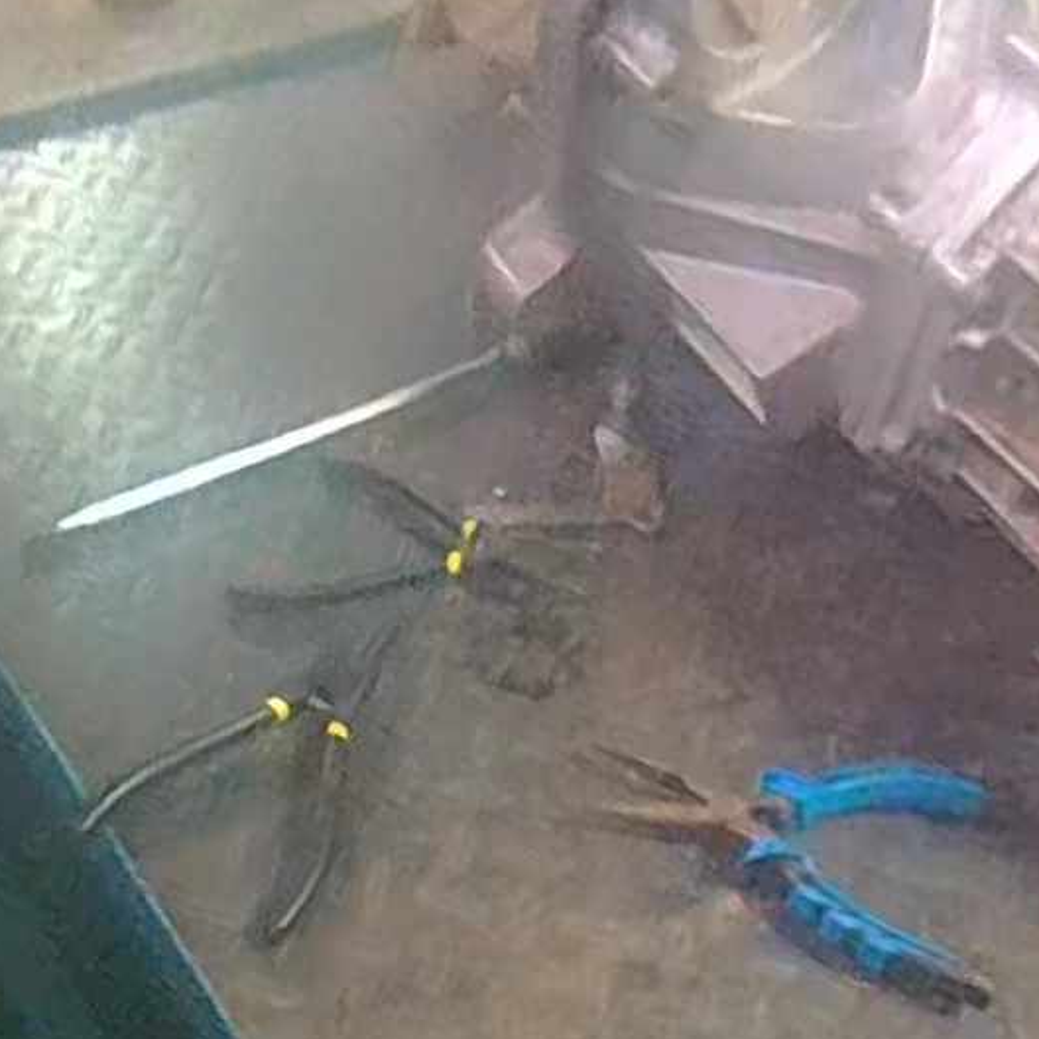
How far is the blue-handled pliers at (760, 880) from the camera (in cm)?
54.0
